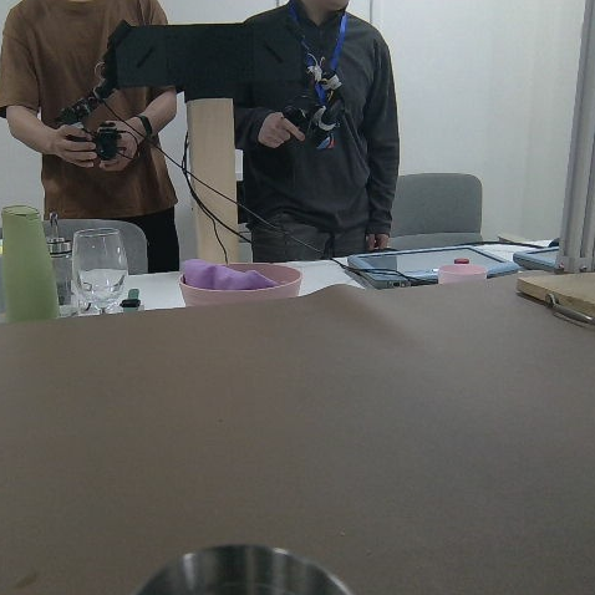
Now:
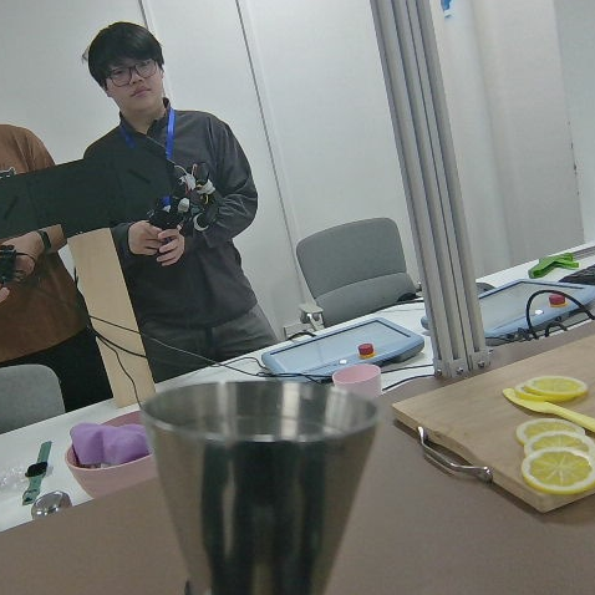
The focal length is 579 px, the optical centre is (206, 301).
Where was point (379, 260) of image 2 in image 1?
[455, 214]
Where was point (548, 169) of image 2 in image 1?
out of view
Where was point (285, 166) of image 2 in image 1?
hidden
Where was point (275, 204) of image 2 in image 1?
hidden
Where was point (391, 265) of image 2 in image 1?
[465, 222]
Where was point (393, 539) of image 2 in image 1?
[535, 355]
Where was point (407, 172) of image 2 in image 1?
[588, 60]
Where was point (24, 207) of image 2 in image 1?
[158, 59]
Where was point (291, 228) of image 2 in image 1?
hidden
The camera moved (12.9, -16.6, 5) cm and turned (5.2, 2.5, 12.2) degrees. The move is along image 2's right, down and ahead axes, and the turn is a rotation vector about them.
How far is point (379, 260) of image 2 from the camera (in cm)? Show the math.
In image 1: (455, 214)
Lens distortion: small
With the camera's turn undone = (455, 214) rotated by (-5.2, -2.5, -12.2) degrees = (405, 221)
Shift in y = 221 - 260 = -39 px
Pixels from centre = 221 - 301 = -80 px
Depth = (focal length * move down - pixels from centre * move ahead) / shift = (579 * (-16.6) - (-80) * 5) / (-39) = (-9611.4 - (-400)) / (-39) = -9211.4 / (-39) = 236.2 cm
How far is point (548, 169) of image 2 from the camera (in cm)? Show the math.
In image 1: out of view, so can't triangulate
Estimated depth ≈ 241.8 cm
